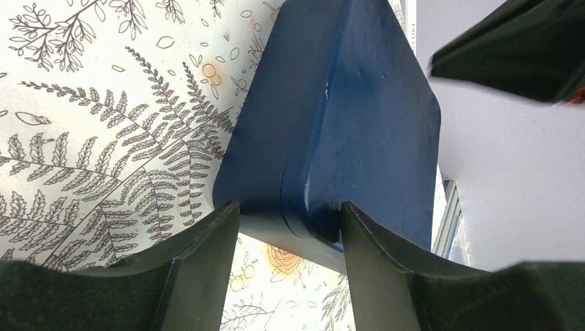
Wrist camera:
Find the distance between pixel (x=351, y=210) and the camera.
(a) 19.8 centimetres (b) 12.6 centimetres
(b) 12.6 centimetres
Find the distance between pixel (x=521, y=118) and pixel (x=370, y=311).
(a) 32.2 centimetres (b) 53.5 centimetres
(b) 53.5 centimetres
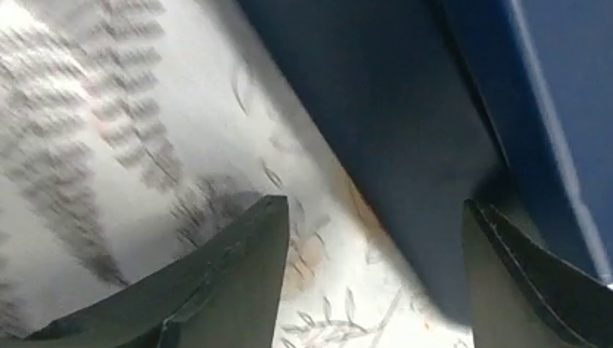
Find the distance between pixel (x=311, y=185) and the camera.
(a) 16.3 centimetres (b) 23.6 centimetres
(a) 16.3 centimetres
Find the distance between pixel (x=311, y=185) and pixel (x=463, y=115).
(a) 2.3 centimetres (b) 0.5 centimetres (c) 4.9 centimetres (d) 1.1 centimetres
(c) 4.9 centimetres
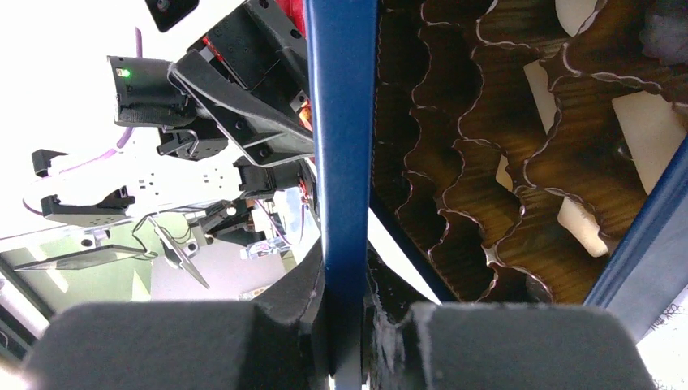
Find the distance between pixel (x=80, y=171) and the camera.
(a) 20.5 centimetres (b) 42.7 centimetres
(b) 42.7 centimetres
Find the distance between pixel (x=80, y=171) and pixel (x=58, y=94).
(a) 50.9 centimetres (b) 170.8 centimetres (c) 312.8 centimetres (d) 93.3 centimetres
(a) 50.9 centimetres
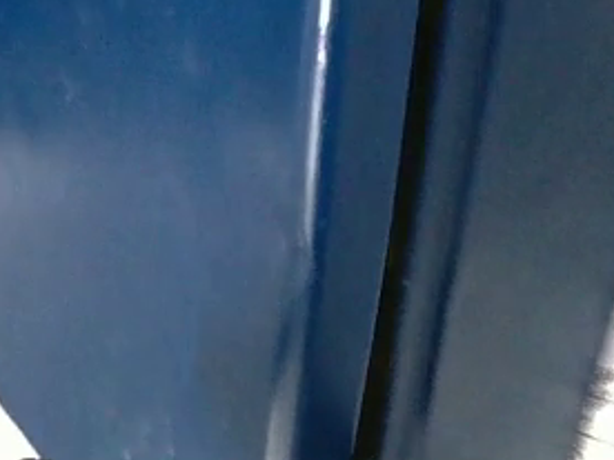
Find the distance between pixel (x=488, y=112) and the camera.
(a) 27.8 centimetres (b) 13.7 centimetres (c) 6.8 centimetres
(b) 13.7 centimetres
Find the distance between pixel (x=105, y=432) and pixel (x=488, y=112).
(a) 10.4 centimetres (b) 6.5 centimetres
(a) 10.4 centimetres
